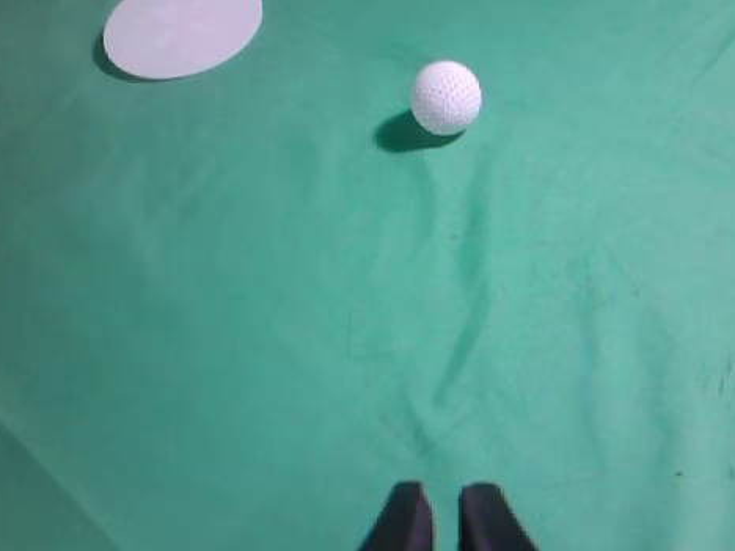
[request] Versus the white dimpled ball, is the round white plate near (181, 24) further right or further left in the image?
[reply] left
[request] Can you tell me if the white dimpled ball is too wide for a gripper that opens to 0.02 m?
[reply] yes
